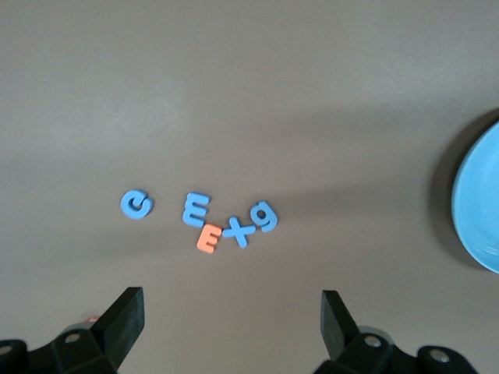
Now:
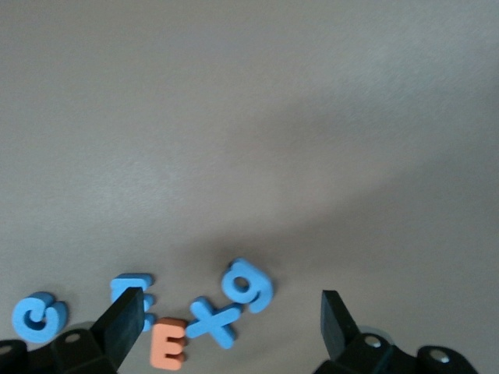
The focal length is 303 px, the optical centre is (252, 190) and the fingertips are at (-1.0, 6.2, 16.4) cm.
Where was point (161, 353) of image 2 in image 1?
[204, 241]
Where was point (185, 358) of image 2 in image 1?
[217, 247]
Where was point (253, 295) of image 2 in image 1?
[266, 222]
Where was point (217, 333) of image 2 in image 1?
[239, 237]
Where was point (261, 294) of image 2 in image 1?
[270, 222]
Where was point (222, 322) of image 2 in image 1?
[244, 232]
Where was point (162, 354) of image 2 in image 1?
[205, 241]
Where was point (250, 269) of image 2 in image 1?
[268, 207]
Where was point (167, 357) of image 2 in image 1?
[207, 244]
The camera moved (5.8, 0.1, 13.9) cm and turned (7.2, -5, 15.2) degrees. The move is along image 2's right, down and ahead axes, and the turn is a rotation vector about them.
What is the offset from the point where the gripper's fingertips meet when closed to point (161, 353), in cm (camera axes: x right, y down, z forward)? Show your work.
Match in image 1: (204, 241)
Lens distortion: small
Corrected for the turn = (204, 241) rotated by (-7.2, 5, -15.2) degrees = (250, 288)
Disparity in x = 250 - 161 = 89 px
Pixels from centre = 250 - 252 = -2 px
Depth = (focal length * move right - pixels from centre * move ahead) / disparity = (303 * 5.8 - (-2) * 13.9) / 89 = (1757.4 - (-27.8)) / 89 = 1785.2 / 89 = 20.1 cm
Right of the camera = (x - centre x) * depth / focal length = (161 - 252) * 20.1 / 303 = -6.0 cm
Down from the camera = (y - centre y) * depth / focal length = (353 - 190) * 20.1 / 303 = 10.8 cm
Offset = (right, down, depth) - fingertips = (-6.0, 10.8, 20.1) - (-1.0, 6.2, 16.4) = (-5.0, 4.6, 3.7) cm
Between the fingers? no
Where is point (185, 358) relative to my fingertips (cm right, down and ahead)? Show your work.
Match in image 1: (217, 247)
Lens distortion: small
Corrected for the turn = (217, 247) rotated by (-7.2, 5, -15.2) degrees = (264, 291)
Disparity in x = 264 - 185 = 79 px
Pixels from centre = 264 - 252 = 12 px
Depth = (focal length * move right - pixels from centre * move ahead) / disparity = (303 * 5.8 - 12 * 13.9) / 79 = (1757.4 - 166.8) / 79 = 1590.6 / 79 = 20.1 cm
Right of the camera: about -4.5 cm
Down from the camera: about 11.3 cm
Offset = (right, down, depth) - fingertips = (-4.5, 11.3, 20.1) - (-1.0, 6.2, 16.4) = (-3.5, 5.1, 3.7) cm
Between the fingers? no
